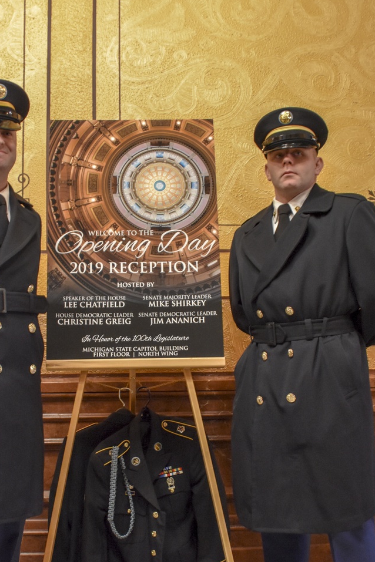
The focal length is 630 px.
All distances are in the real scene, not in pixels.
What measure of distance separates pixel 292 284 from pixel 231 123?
1.26 m

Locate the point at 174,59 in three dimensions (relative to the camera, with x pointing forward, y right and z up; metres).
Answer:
(3.09, -0.07, 1.06)

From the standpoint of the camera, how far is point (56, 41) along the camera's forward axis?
3.05m

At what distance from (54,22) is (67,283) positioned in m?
1.51

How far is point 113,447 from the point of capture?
2.43 m

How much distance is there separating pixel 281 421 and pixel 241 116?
5.34ft

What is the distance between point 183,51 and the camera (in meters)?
3.11

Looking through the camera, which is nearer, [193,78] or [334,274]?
[334,274]

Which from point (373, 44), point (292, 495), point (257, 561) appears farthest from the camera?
point (373, 44)

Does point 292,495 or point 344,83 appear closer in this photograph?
point 292,495

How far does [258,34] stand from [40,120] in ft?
3.72

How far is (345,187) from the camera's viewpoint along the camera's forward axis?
122 inches

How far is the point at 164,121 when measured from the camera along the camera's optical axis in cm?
237

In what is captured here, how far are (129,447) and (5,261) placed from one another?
945 millimetres

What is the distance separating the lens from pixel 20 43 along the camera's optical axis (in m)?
3.05

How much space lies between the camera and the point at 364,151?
3118mm

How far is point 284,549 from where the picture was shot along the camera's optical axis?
85.0 inches

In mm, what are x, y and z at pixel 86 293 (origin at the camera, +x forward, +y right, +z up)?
(2225, -359, -47)

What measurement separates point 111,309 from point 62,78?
4.48 feet

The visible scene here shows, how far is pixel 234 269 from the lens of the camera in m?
2.40

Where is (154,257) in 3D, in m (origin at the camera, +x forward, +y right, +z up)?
(2.27, -0.12, 0.08)

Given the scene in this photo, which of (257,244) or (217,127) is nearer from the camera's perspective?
(257,244)

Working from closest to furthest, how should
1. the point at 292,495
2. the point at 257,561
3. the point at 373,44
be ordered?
the point at 292,495 → the point at 257,561 → the point at 373,44
